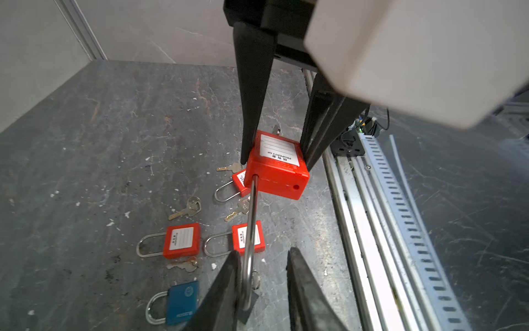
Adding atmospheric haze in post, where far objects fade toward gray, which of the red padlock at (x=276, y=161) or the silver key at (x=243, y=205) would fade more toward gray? The silver key.
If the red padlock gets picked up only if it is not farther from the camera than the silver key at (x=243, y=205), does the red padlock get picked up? Yes.
